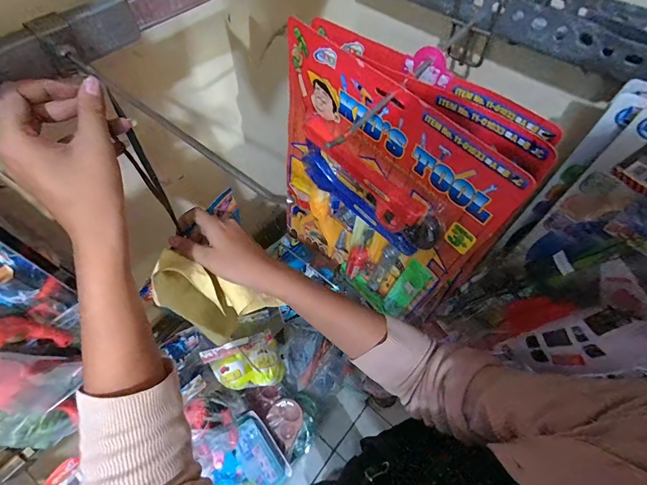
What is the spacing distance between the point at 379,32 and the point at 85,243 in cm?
41.5

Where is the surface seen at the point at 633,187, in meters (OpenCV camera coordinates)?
(0.224, -0.040, 0.254)

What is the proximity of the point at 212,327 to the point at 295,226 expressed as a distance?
0.726 feet

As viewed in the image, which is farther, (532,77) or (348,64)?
(532,77)

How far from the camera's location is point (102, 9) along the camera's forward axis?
271 mm

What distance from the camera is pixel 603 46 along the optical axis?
0.902 feet

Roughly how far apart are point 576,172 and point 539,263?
9.5 cm

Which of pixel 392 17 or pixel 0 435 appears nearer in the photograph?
pixel 0 435

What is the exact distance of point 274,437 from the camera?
112.3 centimetres

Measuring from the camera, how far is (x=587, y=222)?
30.1cm

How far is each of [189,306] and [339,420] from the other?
3.439ft

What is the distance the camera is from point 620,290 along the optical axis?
0.308 meters

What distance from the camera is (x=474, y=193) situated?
10.90 inches

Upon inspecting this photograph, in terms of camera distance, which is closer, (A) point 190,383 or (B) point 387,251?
(B) point 387,251

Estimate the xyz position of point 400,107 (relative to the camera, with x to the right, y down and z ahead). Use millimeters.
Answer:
(63, -111, 284)

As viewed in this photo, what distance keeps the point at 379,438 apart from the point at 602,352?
0.385m

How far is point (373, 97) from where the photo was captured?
29.9 centimetres

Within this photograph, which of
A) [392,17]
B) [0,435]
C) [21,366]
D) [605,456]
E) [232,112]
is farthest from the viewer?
[232,112]

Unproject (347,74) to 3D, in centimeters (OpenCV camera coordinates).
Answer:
(2.1, -14.8, 30.5)

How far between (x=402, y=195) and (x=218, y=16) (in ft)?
1.036

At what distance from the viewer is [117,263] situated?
10.09 inches

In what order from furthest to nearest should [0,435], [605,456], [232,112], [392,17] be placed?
[232,112]
[392,17]
[0,435]
[605,456]

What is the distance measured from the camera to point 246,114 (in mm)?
542
